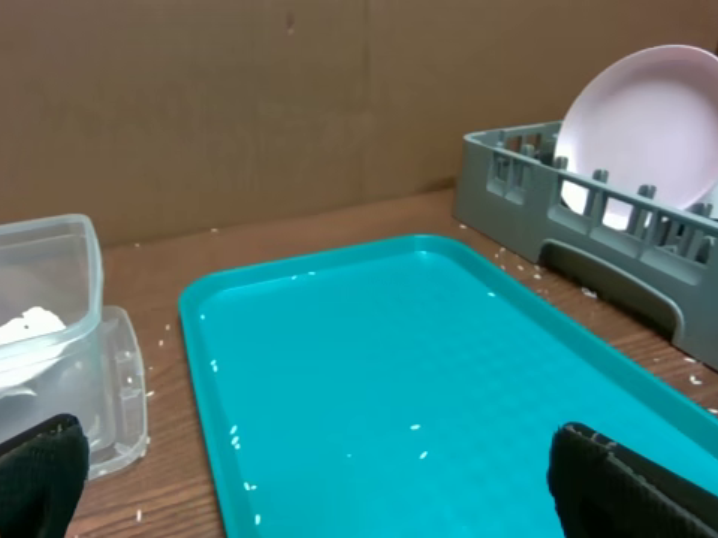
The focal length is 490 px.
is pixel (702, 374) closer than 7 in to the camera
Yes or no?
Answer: no
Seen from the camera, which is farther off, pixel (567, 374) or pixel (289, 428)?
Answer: Pixel (567, 374), by depth.
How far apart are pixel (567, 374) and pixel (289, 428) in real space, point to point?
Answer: approx 8.4 in
